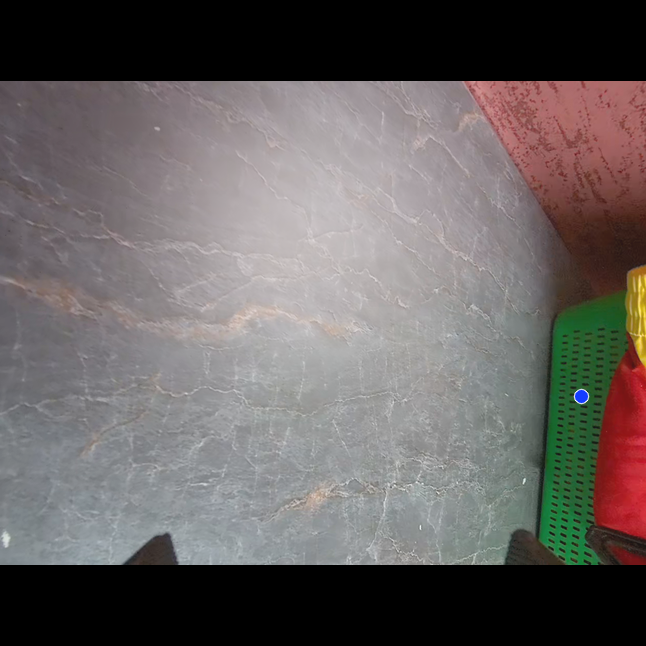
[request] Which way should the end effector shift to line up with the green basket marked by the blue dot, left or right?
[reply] right
